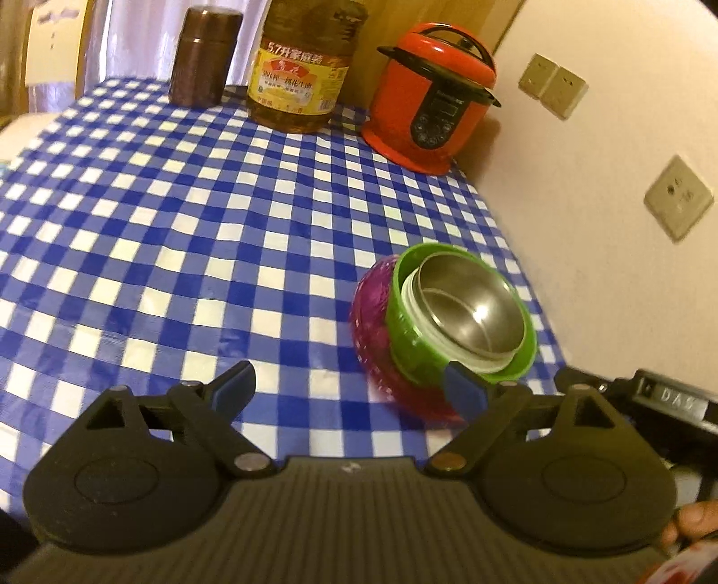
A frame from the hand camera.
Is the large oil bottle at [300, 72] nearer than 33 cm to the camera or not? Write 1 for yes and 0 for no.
0
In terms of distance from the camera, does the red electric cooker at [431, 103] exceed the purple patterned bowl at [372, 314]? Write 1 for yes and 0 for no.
1
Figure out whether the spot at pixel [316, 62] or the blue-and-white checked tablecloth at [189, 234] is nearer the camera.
blue-and-white checked tablecloth at [189, 234]
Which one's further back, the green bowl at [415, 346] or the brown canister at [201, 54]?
brown canister
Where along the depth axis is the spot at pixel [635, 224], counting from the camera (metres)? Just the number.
0.331
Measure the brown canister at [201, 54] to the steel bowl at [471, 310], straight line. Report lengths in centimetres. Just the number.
58.5
